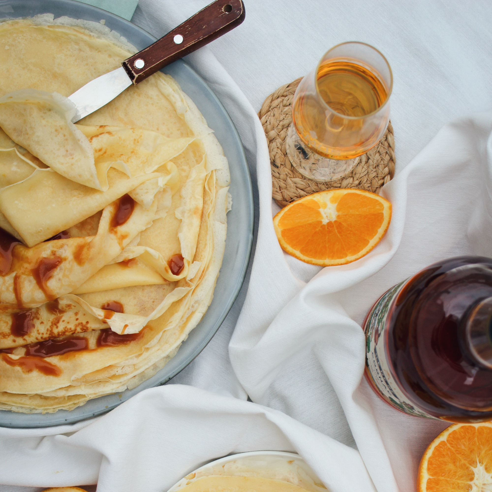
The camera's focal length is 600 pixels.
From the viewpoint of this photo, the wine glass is 398 mm away.
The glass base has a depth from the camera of 411 mm.
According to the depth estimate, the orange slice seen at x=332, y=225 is 405 mm from the camera.
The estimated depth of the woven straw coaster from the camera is 416 mm.
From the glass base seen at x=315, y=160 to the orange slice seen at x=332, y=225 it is 47 mm.
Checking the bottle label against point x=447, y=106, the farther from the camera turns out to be point x=447, y=106.
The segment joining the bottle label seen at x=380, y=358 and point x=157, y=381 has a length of 149 mm.
